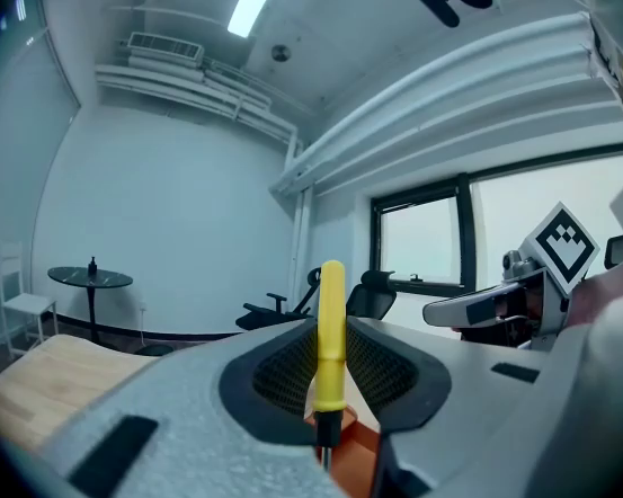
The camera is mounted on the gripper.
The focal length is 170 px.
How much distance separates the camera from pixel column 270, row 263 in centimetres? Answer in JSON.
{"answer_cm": 218}
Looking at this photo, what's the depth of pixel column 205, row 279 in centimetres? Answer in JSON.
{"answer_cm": 175}
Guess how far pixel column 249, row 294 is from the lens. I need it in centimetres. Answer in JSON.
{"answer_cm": 202}
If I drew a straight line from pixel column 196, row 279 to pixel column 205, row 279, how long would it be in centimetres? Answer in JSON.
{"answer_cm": 10}
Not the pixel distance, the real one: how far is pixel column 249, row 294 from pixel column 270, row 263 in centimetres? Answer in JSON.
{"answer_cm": 47}
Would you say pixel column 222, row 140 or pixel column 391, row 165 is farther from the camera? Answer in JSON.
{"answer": "pixel column 222, row 140"}
